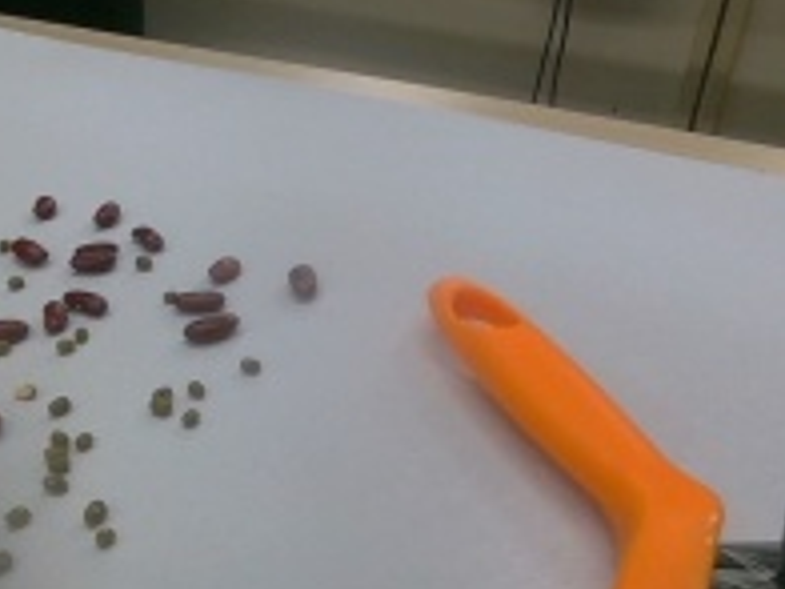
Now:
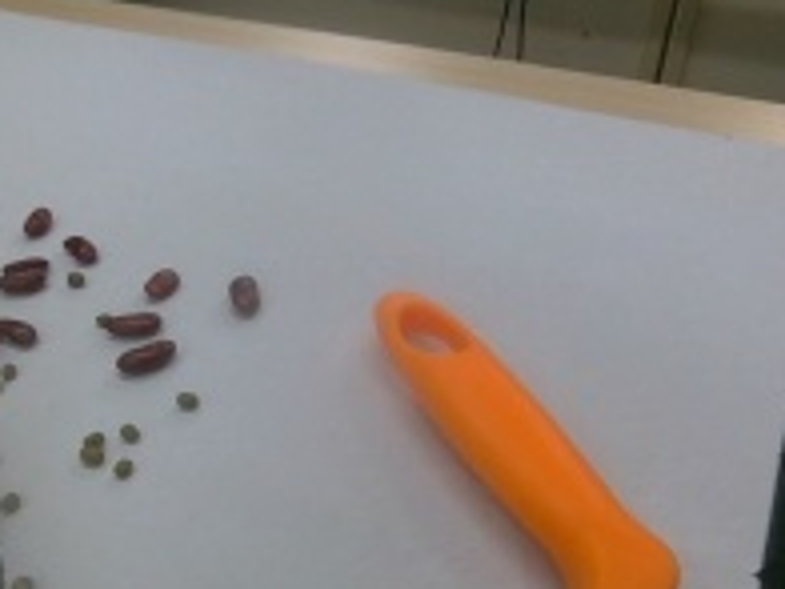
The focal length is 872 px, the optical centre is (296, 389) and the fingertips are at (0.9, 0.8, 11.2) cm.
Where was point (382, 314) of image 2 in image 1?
[436, 295]
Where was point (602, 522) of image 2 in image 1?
[649, 473]
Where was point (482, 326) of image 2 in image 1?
[530, 310]
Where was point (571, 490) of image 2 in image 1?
[619, 442]
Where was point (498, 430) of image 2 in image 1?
[549, 391]
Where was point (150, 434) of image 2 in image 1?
[215, 391]
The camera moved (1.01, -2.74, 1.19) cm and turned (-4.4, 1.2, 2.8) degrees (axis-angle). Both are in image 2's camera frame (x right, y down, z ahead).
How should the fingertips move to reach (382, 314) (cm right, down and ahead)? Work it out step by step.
Same point in image 1: (436, 295)
Lens distortion: small
With the camera's turn undone = (436, 295) rotated by (4.4, -1.2, -2.8) degrees = (412, 221)
Disparity in y = 221 - 314 = -93 px
Pixels from centre = 221 - 389 = -168 px
Depth = (focal length × move down - pixels from centre × move ahead) / disparity = (872 × (-2.74) - (-168) × 1.19) / (-93) = (-2389.28 - (-199.92)) / (-93) = -2189.36 / (-93) = 23.5 cm
Right of the camera = (x - centre x) × depth / focal length = (382 - 296) × 23.5 / 872 = 2.3 cm
Down from the camera = (y - centre y) × depth / focal length = (314 - 389) × 23.5 / 872 = -2.0 cm
Offset = (right, down, depth) - fingertips = (2.3, -2.0, 23.5) - (0.9, 0.8, 11.2) = (1.4, -2.8, 12.3) cm
If I closed now, would that point be between the fingertips? no
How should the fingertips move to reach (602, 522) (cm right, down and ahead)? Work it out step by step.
Same point in image 1: (649, 473)
Lens distortion: small
With the camera's turn undone = (649, 473) rotated by (4.4, -1.2, -2.8) degrees = (629, 389)
Disparity in y = 389 - 522 = -133 px
Pixels from centre = 389 - 389 = 0 px
Depth = (focal length × move down - pixels from centre × move ahead) / disparity = (872 × (-2.74) - 0 × 1.19) / (-133) = (-2389.28 - 0) / (-133) = -2389.28 / (-133) = 18.0 cm
Right of the camera = (x - centre x) × depth / focal length = (602 - 296) × 18.0 / 872 = 6.3 cm
Down from the camera = (y - centre y) × depth / focal length = (522 - 389) × 18.0 / 872 = 2.7 cm
Offset = (right, down, depth) - fingertips = (6.3, 2.7, 18.0) - (0.9, 0.8, 11.2) = (5.4, 1.9, 6.8) cm
If I closed now, would that point be between the fingertips? no
